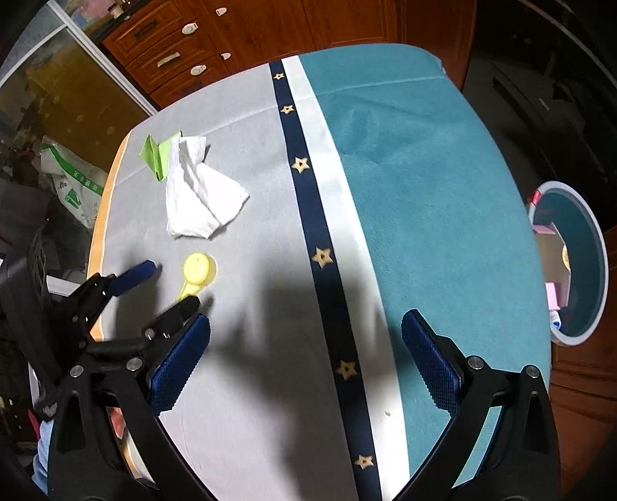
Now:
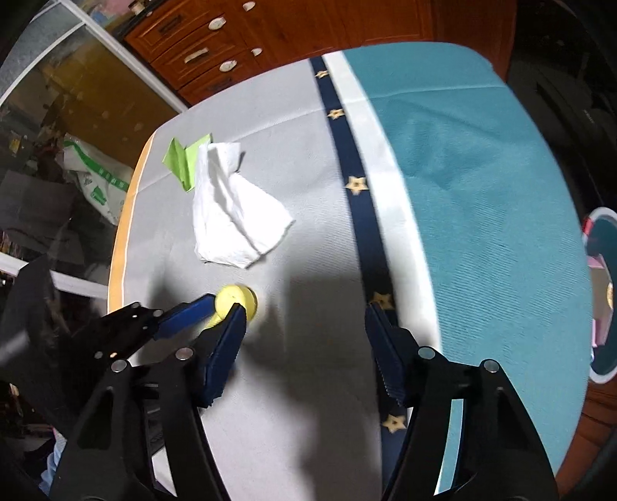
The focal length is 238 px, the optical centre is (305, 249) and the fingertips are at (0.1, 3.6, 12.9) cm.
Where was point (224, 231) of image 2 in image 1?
[192, 205]
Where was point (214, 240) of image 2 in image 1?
[184, 214]
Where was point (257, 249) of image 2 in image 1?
[218, 221]
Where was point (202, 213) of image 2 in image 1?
[173, 193]
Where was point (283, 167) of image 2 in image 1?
[241, 155]
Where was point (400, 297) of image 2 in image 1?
[338, 251]
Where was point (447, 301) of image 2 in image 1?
[381, 254]
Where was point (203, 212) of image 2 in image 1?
[174, 192]
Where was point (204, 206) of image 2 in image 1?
[175, 187]
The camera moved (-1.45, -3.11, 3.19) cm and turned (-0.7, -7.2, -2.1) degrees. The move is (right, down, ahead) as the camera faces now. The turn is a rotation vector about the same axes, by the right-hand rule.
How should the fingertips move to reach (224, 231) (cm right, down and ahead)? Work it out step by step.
In image 1: (192, 205)
Lens distortion: too large to triangulate
Estimated depth ≈ 17.2 cm
Right of the camera ≈ -6.1 cm
Down from the camera ≈ -1.4 cm
Offset = (right, down, depth) - fingertips = (-6.1, -1.4, 17.2) - (0.1, 3.6, 12.9) = (-6.2, -5.0, 4.3) cm
Is that point where the fingertips would close? no
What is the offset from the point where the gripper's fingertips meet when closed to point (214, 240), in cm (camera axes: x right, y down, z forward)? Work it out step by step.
In image 1: (184, 214)
Lens distortion: too large to triangulate
Estimated depth ≈ 17.7 cm
Right of the camera ≈ -7.1 cm
Down from the camera ≈ -0.7 cm
Offset = (right, down, depth) - fingertips = (-7.1, -0.7, 17.7) - (0.1, 3.6, 12.9) = (-7.2, -4.3, 4.8) cm
Is that point where the fingertips would close? no
